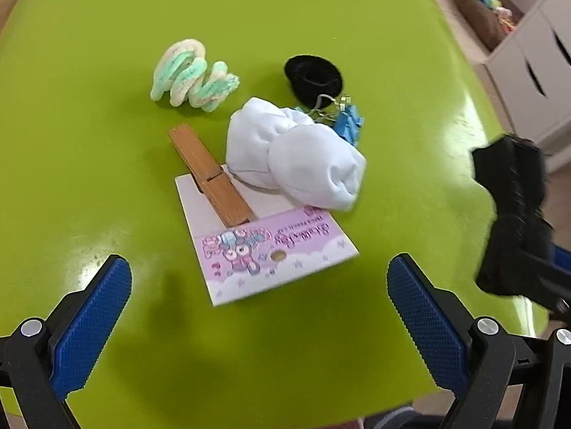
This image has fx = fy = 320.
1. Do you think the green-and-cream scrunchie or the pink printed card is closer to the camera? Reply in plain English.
Of the green-and-cream scrunchie and the pink printed card, the one in front from the camera's view is the pink printed card.
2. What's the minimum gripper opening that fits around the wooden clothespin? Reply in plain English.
The span of the wooden clothespin from edge to edge is 1.5 centimeters.
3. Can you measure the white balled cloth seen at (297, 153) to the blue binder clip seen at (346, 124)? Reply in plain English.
The straight-line distance between the white balled cloth and the blue binder clip is 6.3 centimeters.
